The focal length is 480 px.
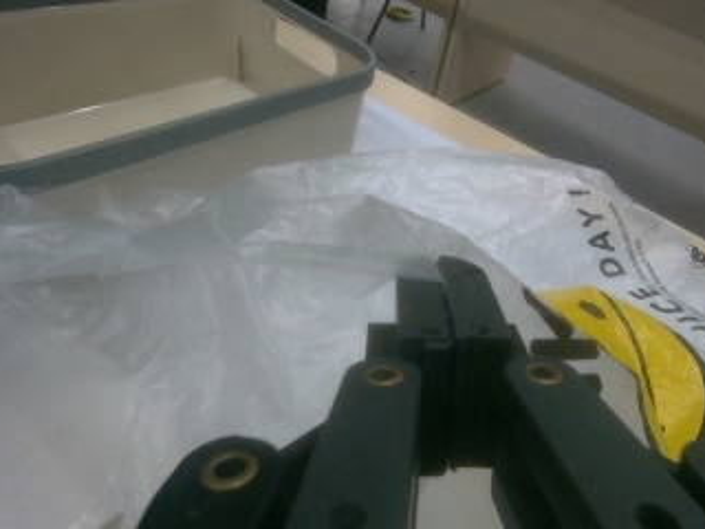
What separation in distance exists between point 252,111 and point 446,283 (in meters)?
0.217

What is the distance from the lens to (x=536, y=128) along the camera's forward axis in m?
1.898

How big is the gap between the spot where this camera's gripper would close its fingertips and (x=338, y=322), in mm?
163

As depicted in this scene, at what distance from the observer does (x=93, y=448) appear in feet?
0.732

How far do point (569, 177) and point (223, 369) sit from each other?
0.220 metres

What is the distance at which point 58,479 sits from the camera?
0.213 m

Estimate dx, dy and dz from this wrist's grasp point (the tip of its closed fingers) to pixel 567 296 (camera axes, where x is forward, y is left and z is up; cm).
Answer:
(10.3, -8.1, -0.8)

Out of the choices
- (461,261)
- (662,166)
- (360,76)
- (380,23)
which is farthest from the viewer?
(380,23)

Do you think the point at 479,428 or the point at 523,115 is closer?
the point at 479,428

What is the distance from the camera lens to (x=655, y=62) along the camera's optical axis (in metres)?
1.280

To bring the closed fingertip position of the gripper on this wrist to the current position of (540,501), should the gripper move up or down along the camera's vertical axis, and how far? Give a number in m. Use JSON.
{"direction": "down", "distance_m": 0.024}

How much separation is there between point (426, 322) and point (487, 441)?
0.88 inches

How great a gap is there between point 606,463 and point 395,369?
0.104ft

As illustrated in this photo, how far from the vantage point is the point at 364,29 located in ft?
7.450

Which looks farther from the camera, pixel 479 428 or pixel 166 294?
pixel 166 294

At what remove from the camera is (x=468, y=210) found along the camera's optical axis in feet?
0.830

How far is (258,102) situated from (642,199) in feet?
5.783

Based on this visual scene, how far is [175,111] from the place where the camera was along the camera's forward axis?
0.418 m

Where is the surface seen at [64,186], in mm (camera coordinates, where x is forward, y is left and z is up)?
(232, 132, 36)

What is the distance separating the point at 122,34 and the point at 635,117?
230.1cm

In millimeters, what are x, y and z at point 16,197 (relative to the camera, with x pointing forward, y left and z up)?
(223, 147, 30)

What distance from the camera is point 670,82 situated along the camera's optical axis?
1.282 m

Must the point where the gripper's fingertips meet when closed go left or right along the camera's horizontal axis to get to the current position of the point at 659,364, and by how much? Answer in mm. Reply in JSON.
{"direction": "right", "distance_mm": 113}

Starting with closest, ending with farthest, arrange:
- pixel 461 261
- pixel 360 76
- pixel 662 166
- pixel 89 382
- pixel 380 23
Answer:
pixel 461 261 → pixel 89 382 → pixel 360 76 → pixel 662 166 → pixel 380 23

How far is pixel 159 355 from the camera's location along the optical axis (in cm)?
25.6

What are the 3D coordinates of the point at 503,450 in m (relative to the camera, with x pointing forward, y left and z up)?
(0.073, -0.024, -0.029)

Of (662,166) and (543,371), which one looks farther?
(662,166)
